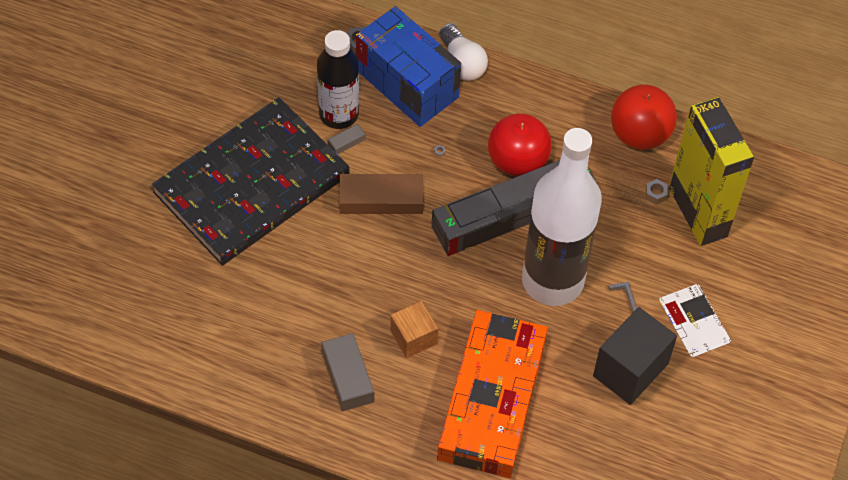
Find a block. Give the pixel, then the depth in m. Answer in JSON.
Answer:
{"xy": [414, 329], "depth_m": 2.104}

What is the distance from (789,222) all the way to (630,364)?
332mm

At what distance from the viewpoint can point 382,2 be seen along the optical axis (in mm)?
3465

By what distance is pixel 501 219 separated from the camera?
86.03 inches

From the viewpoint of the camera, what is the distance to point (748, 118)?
335.0 centimetres

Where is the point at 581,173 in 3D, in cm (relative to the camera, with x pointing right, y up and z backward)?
(17.1, 7.2, -196.5)

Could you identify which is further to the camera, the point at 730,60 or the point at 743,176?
the point at 730,60

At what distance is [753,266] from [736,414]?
0.664ft

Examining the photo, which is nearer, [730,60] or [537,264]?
[537,264]

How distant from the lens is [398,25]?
7.489 feet

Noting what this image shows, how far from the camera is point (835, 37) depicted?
3451mm

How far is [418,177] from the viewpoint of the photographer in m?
2.231

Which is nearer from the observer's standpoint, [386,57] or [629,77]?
[386,57]

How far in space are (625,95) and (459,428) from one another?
0.490 meters

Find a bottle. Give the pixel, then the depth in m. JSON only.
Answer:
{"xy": [562, 225], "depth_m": 2.013}

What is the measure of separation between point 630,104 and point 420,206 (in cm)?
28.9

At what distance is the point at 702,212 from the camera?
2177mm

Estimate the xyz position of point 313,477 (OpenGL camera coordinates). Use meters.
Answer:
(-0.181, -0.388, -2.963)

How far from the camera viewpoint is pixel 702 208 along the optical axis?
217.3cm
